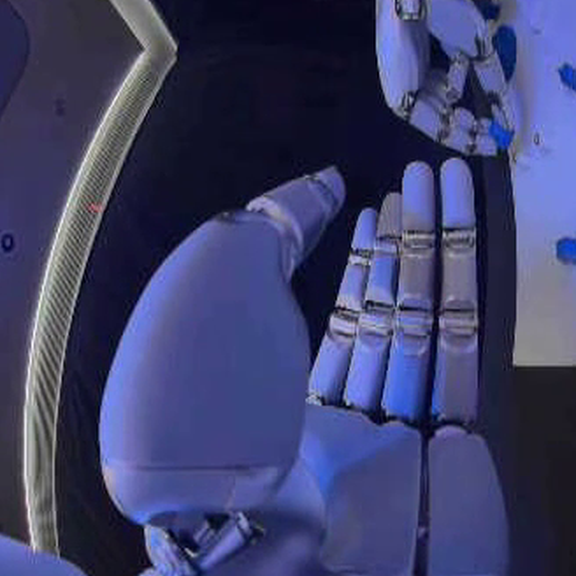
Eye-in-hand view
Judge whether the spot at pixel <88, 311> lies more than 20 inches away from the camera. yes
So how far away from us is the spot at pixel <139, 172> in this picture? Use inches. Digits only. 38.5
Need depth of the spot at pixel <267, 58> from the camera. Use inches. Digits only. 35.7
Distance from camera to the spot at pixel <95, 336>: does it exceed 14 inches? yes
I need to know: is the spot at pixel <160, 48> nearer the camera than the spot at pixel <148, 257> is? no
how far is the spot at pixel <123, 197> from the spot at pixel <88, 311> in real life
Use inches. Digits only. 18.4
